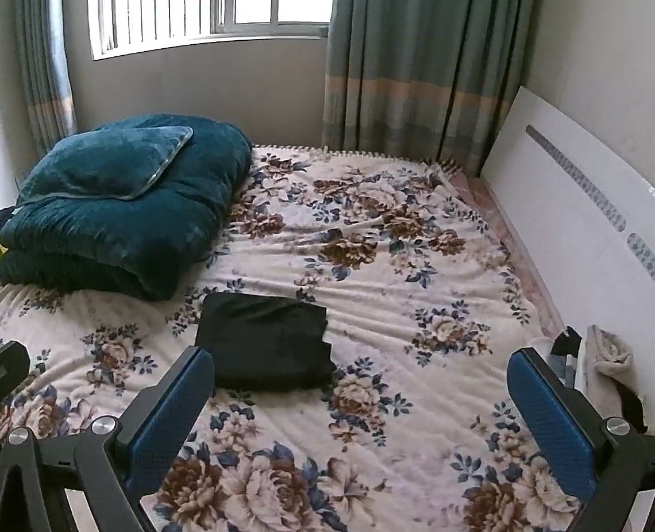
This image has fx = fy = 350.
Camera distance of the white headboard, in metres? ~0.55 m.
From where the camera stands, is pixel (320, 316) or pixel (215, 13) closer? Pixel (320, 316).
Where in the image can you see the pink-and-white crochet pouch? I don't see any pink-and-white crochet pouch in this image.
